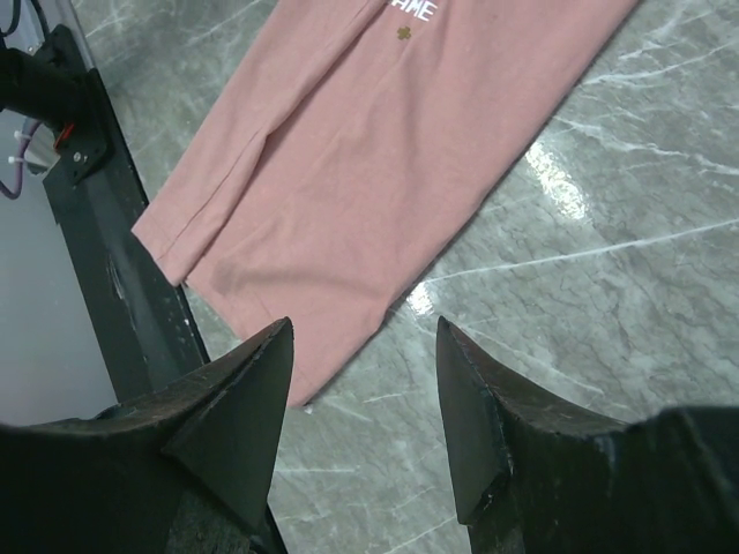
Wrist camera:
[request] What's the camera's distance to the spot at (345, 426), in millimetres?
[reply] It's about 338 millimetres away.
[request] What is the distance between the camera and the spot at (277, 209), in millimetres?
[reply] Estimated at 377 millimetres.
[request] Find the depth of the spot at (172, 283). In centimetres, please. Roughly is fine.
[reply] I'd estimate 42 centimetres.
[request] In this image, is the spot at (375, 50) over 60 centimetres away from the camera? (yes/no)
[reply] No.
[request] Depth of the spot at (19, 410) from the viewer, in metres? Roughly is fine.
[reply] Roughly 0.51 metres.
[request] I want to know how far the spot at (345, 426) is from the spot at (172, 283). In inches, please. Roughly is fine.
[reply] About 8 inches apart.
